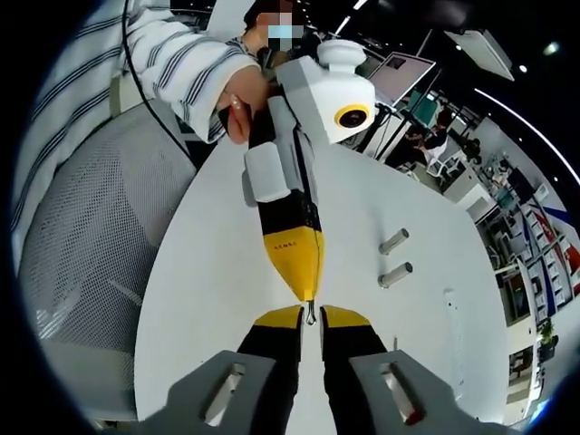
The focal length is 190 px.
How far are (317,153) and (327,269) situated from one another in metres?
0.317

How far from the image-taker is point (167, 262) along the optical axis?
0.207 m

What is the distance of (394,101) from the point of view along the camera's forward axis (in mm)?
484

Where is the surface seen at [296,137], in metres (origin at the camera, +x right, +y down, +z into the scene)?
(-0.004, -0.061, 0.130)

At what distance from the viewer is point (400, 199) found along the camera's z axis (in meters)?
0.499

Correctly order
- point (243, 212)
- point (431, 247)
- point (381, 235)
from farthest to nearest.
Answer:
point (431, 247)
point (381, 235)
point (243, 212)

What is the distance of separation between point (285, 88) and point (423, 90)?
198.8 centimetres

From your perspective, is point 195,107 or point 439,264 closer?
point 195,107

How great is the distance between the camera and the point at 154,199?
0.236 metres

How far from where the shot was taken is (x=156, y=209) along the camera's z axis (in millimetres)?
240

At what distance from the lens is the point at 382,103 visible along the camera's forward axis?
490mm

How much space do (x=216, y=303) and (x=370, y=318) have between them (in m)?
0.224

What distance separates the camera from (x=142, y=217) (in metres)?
0.213

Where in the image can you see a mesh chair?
[101,271]

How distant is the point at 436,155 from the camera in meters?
1.831

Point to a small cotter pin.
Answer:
(311, 313)

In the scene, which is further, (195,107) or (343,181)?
(343,181)

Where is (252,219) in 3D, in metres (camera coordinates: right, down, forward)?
(-0.078, -0.003, 0.295)

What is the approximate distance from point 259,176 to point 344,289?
0.777 ft
